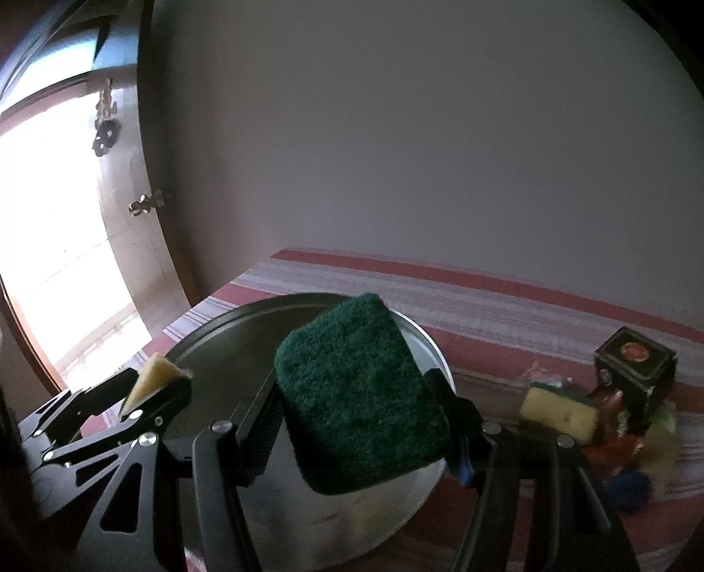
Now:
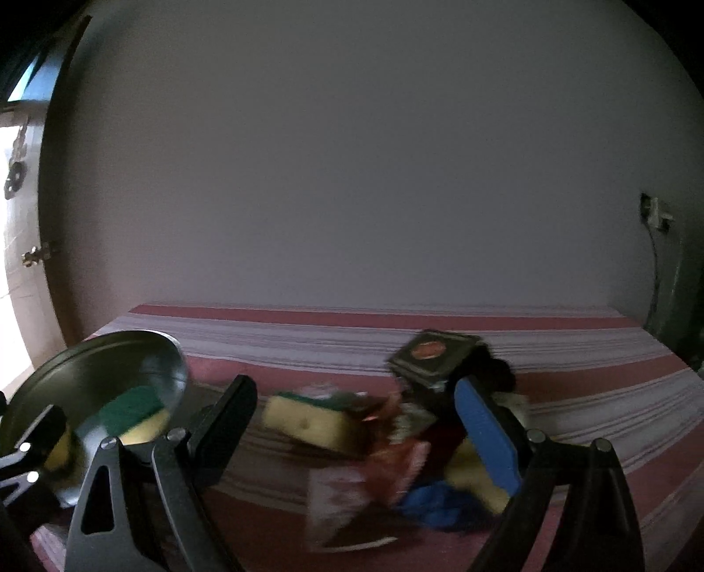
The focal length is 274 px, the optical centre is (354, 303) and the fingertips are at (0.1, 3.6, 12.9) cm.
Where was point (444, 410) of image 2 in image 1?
[635, 405]
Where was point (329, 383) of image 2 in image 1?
[537, 364]
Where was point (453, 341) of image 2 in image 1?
[654, 349]
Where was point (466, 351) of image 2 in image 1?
[666, 362]
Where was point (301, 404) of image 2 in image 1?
[561, 397]
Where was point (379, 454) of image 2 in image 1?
[609, 445]
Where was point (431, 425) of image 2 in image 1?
[631, 420]
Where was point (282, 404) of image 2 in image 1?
[542, 396]
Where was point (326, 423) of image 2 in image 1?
[585, 419]
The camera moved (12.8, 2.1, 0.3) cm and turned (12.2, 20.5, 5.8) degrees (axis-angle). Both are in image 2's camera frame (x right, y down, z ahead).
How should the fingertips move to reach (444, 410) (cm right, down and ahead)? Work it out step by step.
Match in image 1: (635, 405)
Lens distortion: too large to triangulate
Estimated depth ≈ 17.7 cm
Right of the camera ≈ 6.4 cm
Down from the camera ≈ 7.6 cm
Offset = (right, down, depth) - fingertips = (6.4, 7.6, 17.7) - (0.1, 3.6, 12.9) = (6.3, 4.0, 4.8) cm
Would closing now pinch that exact spot? no
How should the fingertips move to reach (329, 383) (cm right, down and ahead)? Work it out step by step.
Match in image 1: (537, 364)
Lens distortion: too large to triangulate
Estimated depth ≈ 26.0 cm
Right of the camera ≈ -2.4 cm
Down from the camera ≈ 7.8 cm
Offset = (right, down, depth) - fingertips = (-2.4, 7.8, 26.0) - (0.1, 3.6, 12.9) = (-2.5, 4.2, 13.1) cm
Would closing now pinch that exact spot? no
